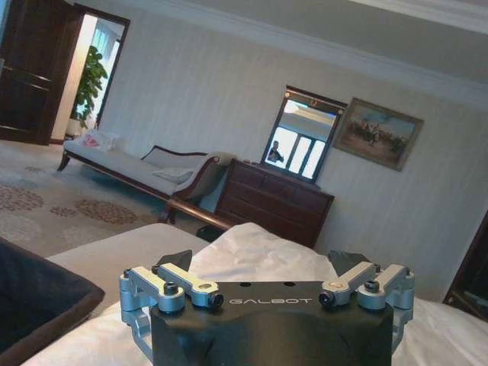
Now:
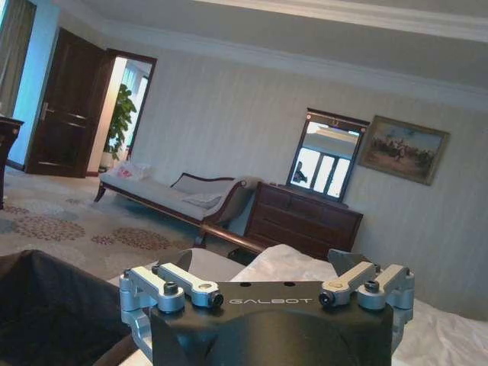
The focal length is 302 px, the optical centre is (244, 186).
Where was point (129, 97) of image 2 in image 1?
[99, 61]
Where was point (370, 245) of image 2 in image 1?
[339, 226]
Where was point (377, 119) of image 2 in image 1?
[355, 102]
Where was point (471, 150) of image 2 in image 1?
[442, 139]
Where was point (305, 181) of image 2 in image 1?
[281, 161]
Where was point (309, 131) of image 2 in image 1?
[286, 110]
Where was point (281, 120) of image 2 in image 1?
[259, 97]
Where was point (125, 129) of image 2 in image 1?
[94, 95]
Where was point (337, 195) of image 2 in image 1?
[311, 176]
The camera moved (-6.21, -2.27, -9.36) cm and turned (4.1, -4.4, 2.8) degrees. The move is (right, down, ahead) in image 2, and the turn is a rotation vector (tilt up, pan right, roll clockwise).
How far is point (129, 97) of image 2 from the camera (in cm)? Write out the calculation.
In image 1: (99, 61)
Lens distortion: small
Without the rotation = (99, 61) rotated by (-4.1, 4.4, -2.8) degrees = (125, 95)
Shift in x = 125 - 129 = -4 px, too small to triangulate
Estimated depth ~ 679.3 cm
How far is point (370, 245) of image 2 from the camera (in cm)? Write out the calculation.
In image 1: (339, 226)
Lens distortion: small
Without the rotation = (339, 226) rotated by (-4.1, 4.4, -2.8) degrees = (369, 244)
Shift in x = 369 - 370 = -1 px, too small to triangulate
Estimated depth ~ 466.5 cm
